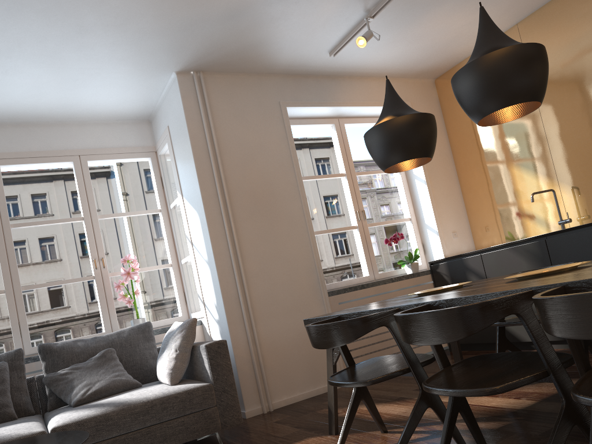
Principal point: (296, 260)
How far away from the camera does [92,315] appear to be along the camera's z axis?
53.8 meters

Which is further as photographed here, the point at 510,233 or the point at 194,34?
the point at 510,233

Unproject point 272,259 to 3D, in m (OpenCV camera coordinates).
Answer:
(-0.19, 0.00, 4.23)

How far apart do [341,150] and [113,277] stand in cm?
5362

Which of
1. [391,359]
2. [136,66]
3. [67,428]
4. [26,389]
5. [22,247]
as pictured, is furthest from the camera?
[22,247]

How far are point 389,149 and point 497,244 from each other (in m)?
2.80

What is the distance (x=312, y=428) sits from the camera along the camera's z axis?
3179mm

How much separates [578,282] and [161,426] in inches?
95.6

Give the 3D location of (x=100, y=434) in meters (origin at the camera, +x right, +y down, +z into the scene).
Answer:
(-1.11, 0.98, 2.89)

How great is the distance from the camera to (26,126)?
14.5 feet

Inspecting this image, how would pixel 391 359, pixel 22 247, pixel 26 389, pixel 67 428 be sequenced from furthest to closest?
pixel 22 247, pixel 26 389, pixel 67 428, pixel 391 359

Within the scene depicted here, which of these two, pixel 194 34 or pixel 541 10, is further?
pixel 541 10

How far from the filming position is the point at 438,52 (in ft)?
15.8

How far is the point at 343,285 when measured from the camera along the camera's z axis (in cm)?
479

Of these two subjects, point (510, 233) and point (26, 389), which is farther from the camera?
point (510, 233)

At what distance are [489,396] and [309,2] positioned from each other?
9.33 feet

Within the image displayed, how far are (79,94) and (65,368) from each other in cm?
217

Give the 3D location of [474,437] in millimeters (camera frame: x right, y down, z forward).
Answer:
(750, 746, 2150)

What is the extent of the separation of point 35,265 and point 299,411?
56.4 metres

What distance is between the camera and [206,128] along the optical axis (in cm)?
411

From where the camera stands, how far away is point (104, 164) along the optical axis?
26543 mm

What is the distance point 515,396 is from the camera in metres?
2.90

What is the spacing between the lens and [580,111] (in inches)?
165
